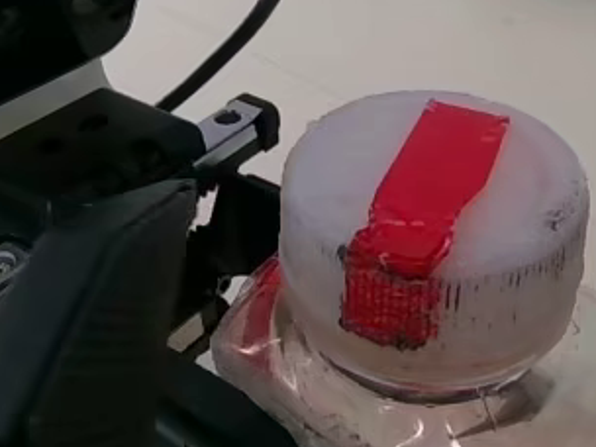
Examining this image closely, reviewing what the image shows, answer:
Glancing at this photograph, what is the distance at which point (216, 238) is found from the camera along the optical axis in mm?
173

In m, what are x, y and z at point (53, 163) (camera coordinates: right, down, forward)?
(-0.047, -0.012, 0.154)

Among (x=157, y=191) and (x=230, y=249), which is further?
(x=230, y=249)

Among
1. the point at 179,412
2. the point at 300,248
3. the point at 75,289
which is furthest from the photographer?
the point at 179,412

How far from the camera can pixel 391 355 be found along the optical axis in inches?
3.61

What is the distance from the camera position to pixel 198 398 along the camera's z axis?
11.7 centimetres

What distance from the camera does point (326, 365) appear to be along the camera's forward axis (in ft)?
0.339

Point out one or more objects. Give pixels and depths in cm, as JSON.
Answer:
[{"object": "red-and-white cap", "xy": [434, 200], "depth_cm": 8.8}]

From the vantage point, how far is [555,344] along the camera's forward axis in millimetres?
99

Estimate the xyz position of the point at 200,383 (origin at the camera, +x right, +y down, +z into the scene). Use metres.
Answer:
(-0.014, 0.023, 0.120)

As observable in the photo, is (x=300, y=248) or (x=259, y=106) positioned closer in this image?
(x=300, y=248)

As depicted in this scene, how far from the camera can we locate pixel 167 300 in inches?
3.51

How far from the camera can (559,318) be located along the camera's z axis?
9.5cm

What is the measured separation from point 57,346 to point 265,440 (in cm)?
5.2

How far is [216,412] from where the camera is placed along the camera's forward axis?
115 mm

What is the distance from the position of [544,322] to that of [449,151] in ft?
0.077

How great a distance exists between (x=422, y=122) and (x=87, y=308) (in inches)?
1.96

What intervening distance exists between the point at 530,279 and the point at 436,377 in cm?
1.7
